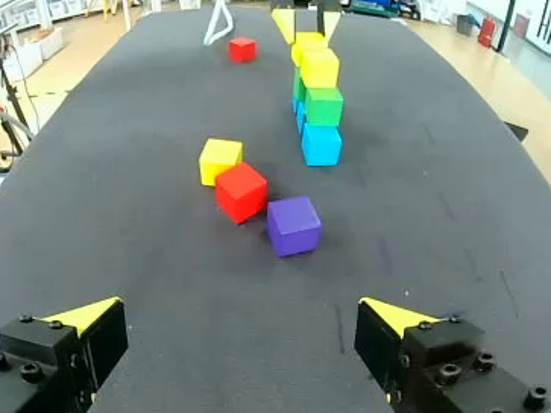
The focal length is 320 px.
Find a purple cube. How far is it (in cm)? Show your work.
Location: (295, 225)
Opposite edges: (289, 197), (298, 254)
Size in pixels = sqrt((298 - 289)^2 + (254 - 197)^2) = 58 px
Actual size ≈ 4.2 cm
Distance = focal length * actual size / size in pixels = 320 * 4.2 / 58 = 23.2 cm
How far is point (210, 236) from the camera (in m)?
0.244
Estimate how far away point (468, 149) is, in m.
0.330
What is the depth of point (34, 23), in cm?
348.6
